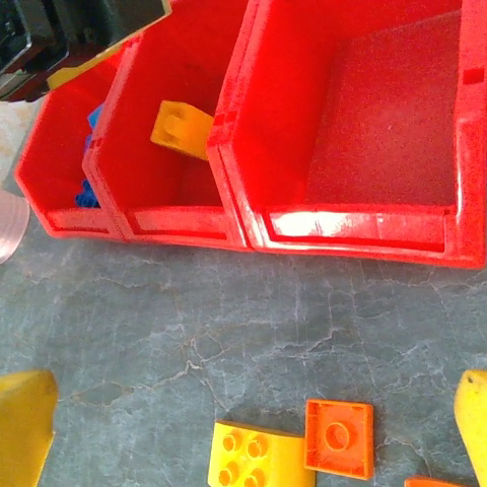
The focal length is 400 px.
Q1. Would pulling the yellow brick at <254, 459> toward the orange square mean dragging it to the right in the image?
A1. Yes

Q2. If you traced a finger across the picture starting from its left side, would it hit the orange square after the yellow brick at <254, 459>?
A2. Yes

